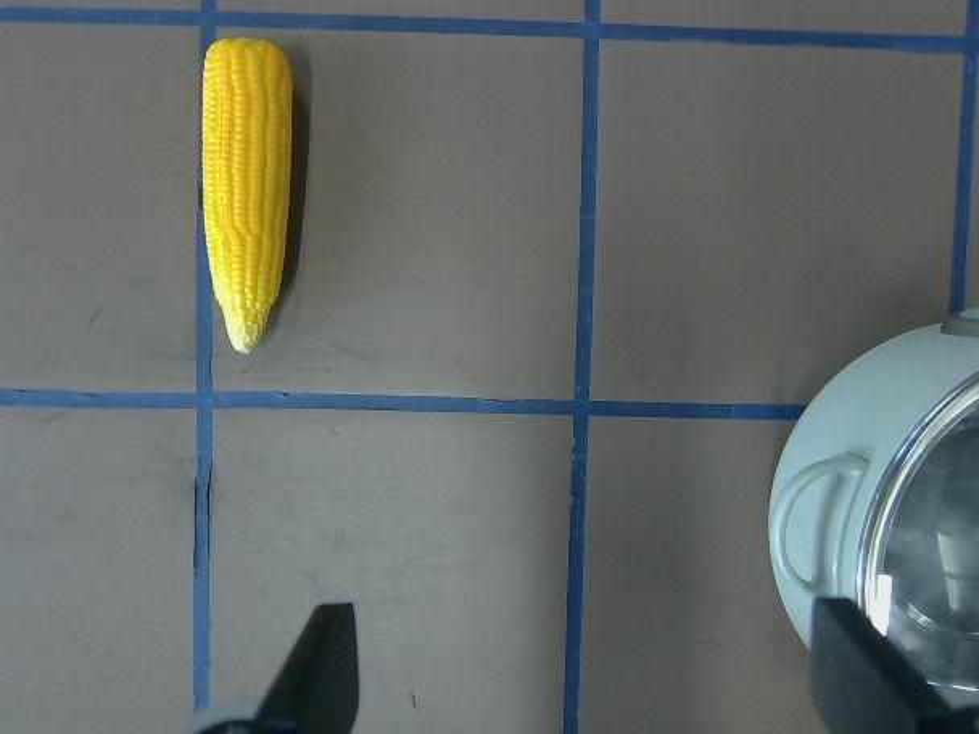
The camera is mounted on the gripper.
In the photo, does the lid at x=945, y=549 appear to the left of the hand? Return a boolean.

False

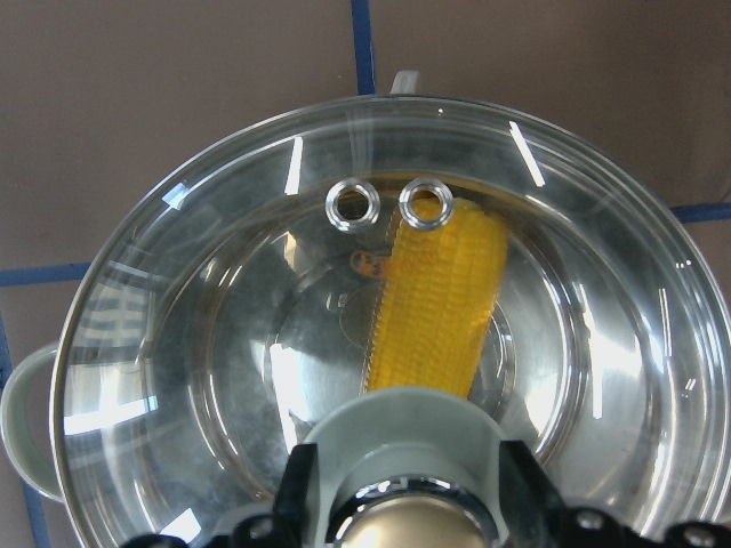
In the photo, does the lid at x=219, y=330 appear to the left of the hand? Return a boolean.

True

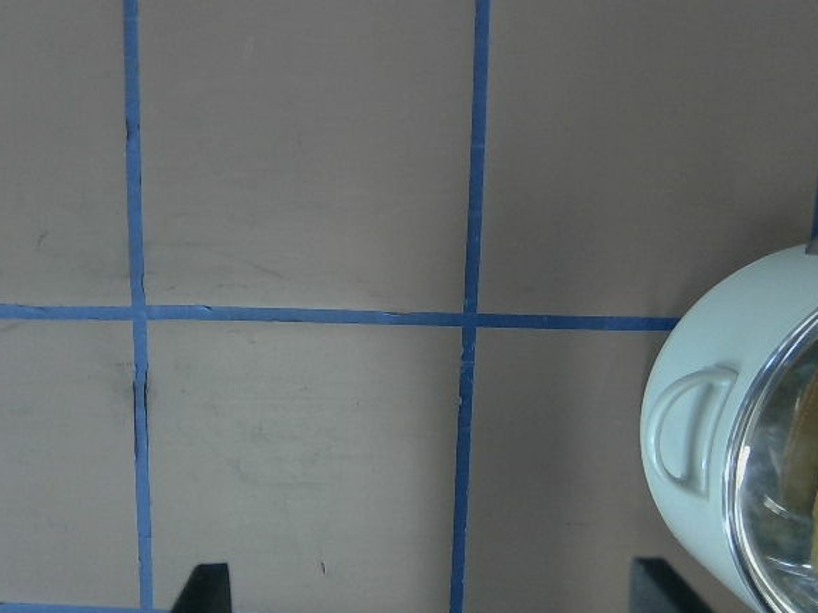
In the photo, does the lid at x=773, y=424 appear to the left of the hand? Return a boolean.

False

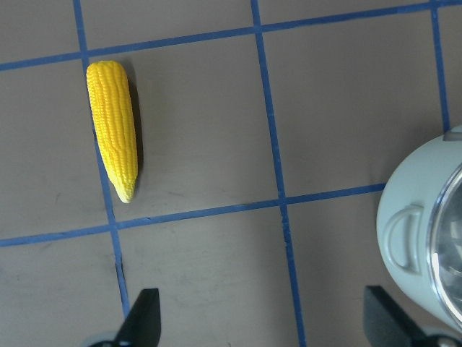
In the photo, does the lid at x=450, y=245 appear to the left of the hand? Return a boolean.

False

